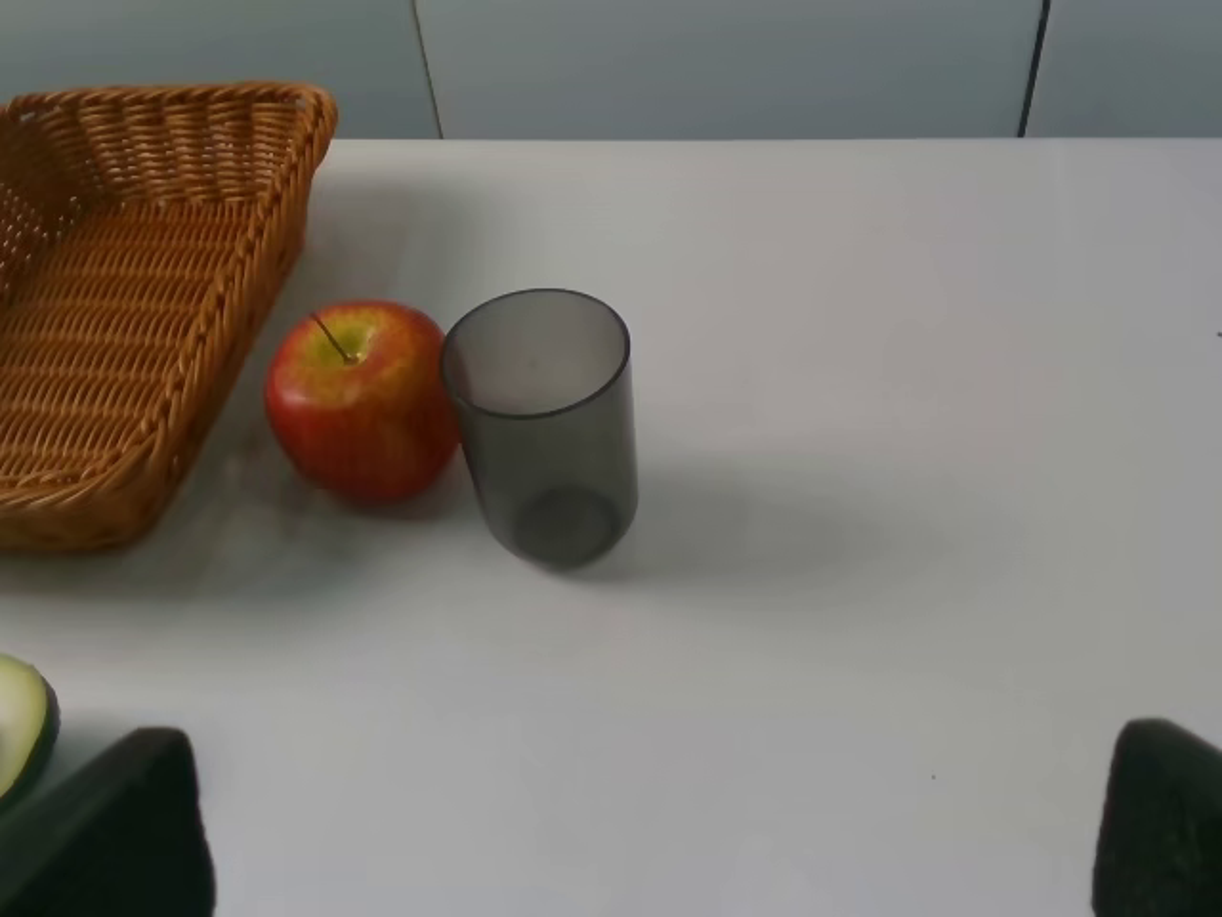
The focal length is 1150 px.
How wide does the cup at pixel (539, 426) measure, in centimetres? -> 6.2 cm
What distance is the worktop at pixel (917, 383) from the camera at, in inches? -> 20.2 in
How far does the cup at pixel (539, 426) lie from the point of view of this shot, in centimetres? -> 38.7 cm
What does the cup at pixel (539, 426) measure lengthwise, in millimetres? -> 109 mm
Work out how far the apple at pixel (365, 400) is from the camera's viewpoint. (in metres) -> 0.441 m
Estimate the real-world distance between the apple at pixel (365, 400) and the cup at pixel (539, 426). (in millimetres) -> 89 mm
